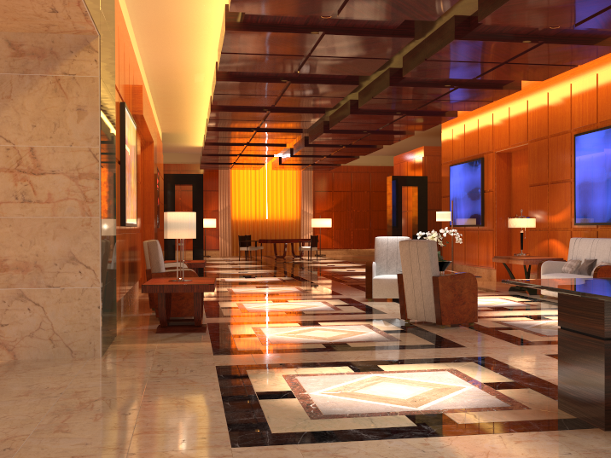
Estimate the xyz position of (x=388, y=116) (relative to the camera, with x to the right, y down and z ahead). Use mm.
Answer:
(1623, -2196, 14726)

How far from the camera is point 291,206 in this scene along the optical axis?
3120 centimetres

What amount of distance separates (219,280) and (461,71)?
25.4 feet

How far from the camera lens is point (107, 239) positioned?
22.9 feet

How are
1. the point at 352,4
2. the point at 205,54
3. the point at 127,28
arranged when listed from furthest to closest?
the point at 205,54 > the point at 127,28 > the point at 352,4

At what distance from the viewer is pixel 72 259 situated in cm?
643

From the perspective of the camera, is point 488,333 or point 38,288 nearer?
point 38,288

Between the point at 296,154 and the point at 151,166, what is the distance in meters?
8.50

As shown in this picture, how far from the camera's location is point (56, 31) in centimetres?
635

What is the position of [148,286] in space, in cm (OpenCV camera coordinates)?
(-157, 58, 760)

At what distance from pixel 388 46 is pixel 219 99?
443cm

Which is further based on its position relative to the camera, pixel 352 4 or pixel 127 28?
pixel 127 28

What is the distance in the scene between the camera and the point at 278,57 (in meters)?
9.68

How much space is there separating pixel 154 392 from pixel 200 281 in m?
2.99

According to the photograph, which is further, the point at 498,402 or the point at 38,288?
the point at 38,288

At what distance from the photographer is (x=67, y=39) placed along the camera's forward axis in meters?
6.43

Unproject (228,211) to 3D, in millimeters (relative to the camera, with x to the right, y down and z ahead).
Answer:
(-3121, -724, 30677)

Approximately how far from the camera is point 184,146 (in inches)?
1107

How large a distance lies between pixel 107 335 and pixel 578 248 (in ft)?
24.6

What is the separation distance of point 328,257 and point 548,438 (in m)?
24.7

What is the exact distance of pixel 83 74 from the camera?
21.1ft

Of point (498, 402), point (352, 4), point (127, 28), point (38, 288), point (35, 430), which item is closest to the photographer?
point (35, 430)

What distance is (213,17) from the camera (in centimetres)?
1107
